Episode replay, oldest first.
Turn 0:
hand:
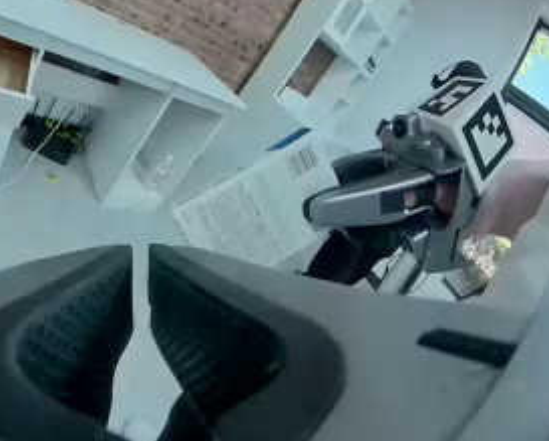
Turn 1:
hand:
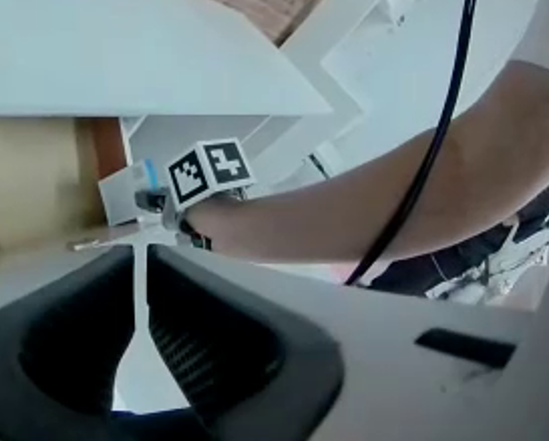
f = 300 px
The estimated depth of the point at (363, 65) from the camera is 281.0 cm.
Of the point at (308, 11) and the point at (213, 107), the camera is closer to the point at (213, 107).
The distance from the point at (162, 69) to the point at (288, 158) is 179.8 cm.
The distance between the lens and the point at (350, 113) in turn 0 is 316.4 cm.
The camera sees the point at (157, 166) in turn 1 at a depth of 126.6 cm.
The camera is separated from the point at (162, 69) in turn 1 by 44.7 cm.
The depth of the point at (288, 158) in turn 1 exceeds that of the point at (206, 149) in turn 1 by 186.3 cm.
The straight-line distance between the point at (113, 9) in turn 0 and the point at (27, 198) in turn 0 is 108.3 cm.
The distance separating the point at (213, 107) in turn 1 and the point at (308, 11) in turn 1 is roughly 174.6 cm.
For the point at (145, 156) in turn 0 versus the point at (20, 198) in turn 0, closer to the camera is the point at (20, 198) in turn 0.
